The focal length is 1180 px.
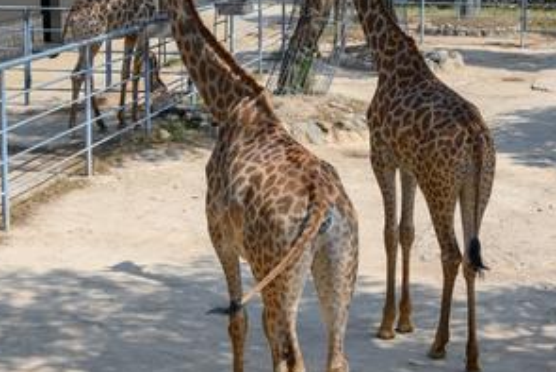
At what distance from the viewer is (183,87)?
1356 cm

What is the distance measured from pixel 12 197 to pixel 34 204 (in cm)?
26

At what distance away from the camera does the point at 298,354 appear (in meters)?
4.81

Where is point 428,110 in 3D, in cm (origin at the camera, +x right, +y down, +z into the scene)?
(83, -41, 647)

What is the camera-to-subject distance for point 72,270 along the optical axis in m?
7.79

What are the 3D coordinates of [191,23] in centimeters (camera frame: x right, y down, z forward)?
(-45, -83, 607)

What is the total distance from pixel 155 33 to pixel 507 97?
5102mm

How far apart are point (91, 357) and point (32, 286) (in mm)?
1228

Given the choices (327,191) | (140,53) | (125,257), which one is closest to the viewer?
(327,191)

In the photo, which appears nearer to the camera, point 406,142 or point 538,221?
point 406,142

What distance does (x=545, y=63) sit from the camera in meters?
18.5

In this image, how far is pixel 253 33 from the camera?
64.8ft

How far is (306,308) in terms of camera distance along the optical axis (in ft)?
23.6

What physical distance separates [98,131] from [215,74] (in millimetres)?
6319

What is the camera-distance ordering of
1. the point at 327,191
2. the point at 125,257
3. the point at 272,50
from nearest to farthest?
the point at 327,191 < the point at 125,257 < the point at 272,50

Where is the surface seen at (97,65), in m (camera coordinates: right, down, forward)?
(-2.22, -1.48, 14.53)

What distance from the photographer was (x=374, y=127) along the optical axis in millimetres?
6864

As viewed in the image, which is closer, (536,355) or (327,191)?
(327,191)

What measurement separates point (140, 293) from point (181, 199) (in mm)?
2322

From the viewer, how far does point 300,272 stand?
15.6ft

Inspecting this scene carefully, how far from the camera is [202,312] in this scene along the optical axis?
7098 mm

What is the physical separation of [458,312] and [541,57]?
12.7 m

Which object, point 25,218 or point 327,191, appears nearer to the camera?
point 327,191
